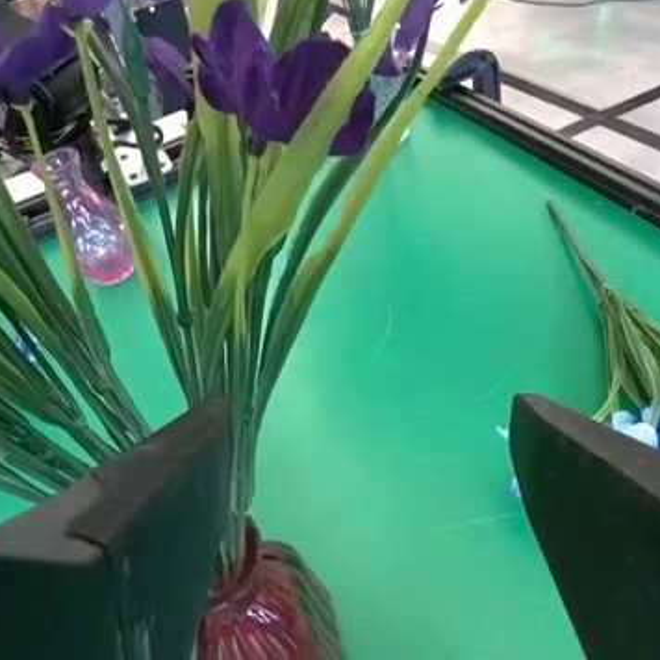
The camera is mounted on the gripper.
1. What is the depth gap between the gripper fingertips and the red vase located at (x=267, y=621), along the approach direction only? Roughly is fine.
Close to 7 centimeters.
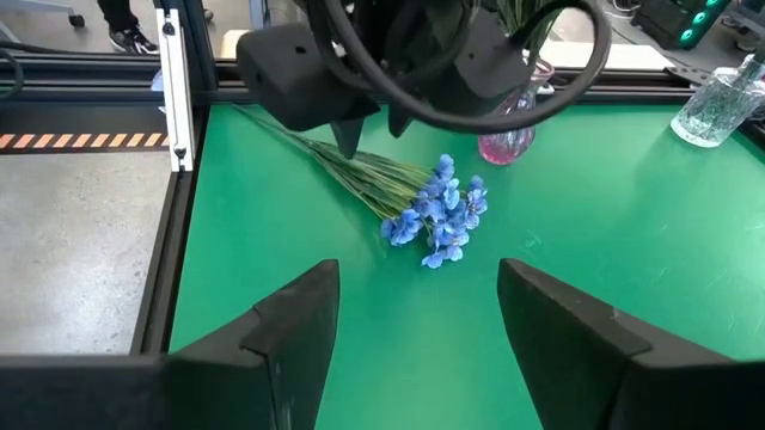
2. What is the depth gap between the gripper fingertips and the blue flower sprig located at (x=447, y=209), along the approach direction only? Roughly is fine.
Close to 21 centimeters.
